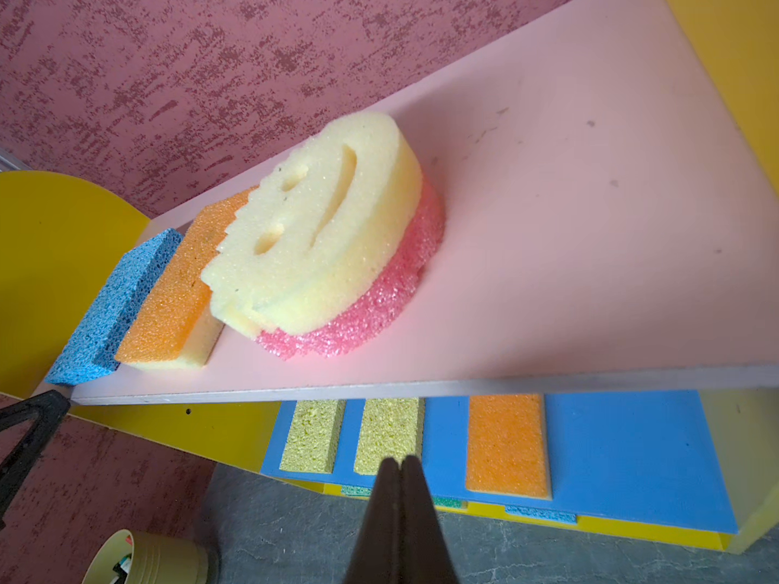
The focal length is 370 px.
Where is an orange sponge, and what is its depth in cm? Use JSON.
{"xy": [506, 466], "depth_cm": 31.8}
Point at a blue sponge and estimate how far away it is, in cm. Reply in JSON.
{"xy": [83, 363], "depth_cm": 25.2}
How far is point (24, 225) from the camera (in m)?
0.335
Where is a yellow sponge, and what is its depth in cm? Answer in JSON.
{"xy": [391, 423], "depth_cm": 40.5}
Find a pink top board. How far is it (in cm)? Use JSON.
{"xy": [623, 268], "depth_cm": 10.6}
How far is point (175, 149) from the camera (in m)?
0.529
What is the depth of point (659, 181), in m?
0.115
